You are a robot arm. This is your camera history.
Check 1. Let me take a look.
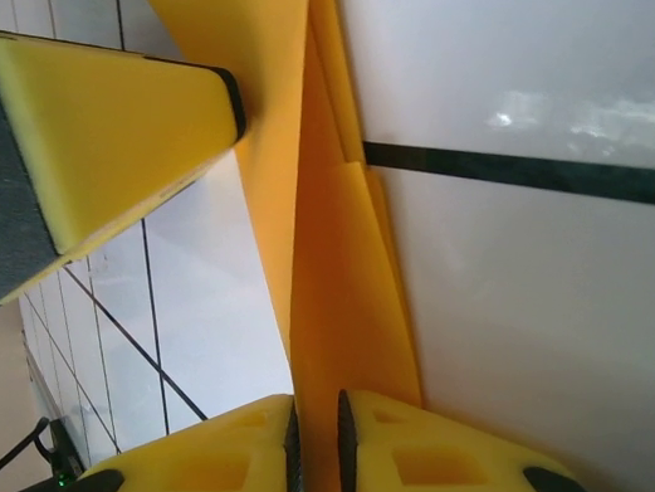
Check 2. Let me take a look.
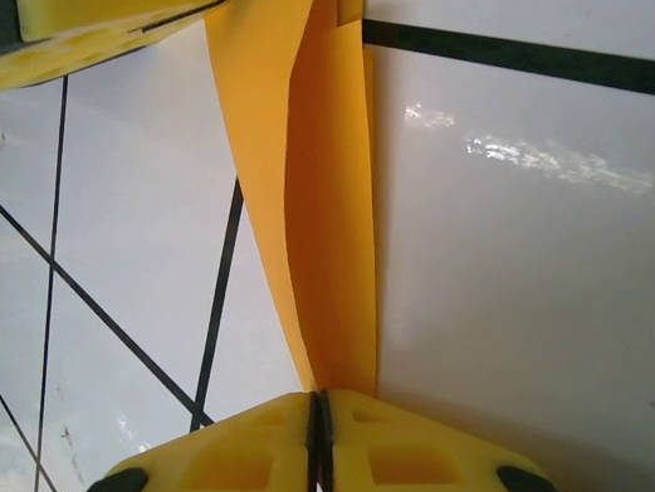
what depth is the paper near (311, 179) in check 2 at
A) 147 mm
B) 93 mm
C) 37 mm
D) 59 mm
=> B
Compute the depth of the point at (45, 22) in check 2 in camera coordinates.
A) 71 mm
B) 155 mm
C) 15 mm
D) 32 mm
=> A
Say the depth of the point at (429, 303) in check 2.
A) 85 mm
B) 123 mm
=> A
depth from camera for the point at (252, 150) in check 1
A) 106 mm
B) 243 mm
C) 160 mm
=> A
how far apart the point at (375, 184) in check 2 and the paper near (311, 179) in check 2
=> 12 mm
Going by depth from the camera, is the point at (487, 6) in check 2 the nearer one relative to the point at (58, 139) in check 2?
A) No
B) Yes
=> B
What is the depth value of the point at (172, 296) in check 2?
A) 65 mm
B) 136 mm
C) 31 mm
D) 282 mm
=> B
